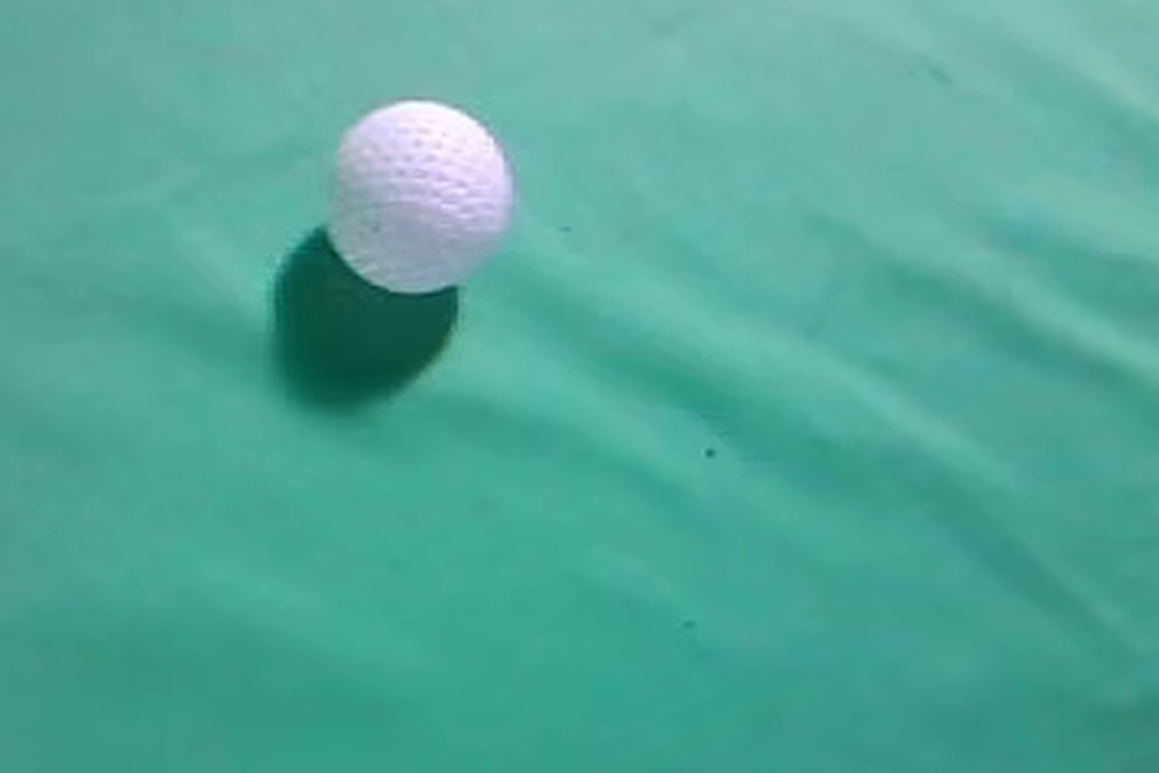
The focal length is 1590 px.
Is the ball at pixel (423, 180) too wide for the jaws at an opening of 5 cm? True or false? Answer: False.
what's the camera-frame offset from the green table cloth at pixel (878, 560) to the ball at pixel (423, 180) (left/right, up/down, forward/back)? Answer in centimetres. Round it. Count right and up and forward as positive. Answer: (-10, 8, -2)
